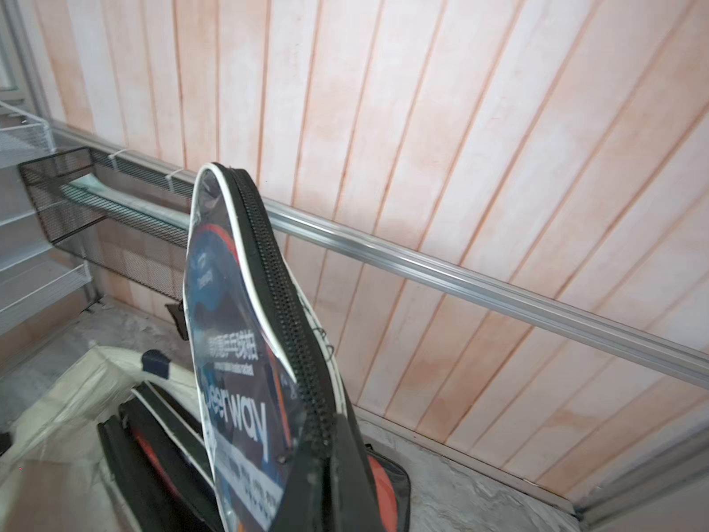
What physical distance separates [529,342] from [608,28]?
14.75 inches

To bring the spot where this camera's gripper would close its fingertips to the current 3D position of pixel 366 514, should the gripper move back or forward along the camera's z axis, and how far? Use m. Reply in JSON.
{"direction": "back", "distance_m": 0.036}

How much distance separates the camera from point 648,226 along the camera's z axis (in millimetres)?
376

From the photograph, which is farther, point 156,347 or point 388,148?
point 156,347

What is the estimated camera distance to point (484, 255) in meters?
0.442

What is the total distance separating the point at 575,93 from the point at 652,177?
0.125 meters

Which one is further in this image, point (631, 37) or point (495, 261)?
point (495, 261)

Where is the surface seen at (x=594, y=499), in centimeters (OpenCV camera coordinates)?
(45.8, 41.8, 61.5)

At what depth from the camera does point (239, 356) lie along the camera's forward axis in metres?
0.119

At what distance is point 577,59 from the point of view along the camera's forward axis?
0.317 metres

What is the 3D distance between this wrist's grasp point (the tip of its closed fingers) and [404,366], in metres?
0.521

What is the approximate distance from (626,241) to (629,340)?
131mm

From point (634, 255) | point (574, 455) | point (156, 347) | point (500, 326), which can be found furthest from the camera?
point (156, 347)

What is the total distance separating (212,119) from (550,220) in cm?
49.6

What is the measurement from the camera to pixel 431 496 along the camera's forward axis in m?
0.565

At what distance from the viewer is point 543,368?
507 mm

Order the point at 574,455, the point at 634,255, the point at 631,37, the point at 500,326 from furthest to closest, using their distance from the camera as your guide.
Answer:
the point at 574,455 → the point at 500,326 → the point at 634,255 → the point at 631,37

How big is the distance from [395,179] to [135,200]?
0.391 m

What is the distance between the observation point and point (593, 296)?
0.433 meters

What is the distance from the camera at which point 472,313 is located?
498 millimetres

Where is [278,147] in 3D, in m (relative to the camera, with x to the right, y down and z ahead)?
(-0.119, -0.168, 0.444)

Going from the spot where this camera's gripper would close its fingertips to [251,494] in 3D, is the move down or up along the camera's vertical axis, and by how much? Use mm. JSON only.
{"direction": "down", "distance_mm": 40}

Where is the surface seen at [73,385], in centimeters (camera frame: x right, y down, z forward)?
(-34.1, 13.6, 33.4)

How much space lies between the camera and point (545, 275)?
0.434 metres

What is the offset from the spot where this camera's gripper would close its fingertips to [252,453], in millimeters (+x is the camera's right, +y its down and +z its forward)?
(-34, 20, 22)

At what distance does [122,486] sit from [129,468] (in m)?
0.018

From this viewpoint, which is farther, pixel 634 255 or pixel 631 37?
pixel 634 255
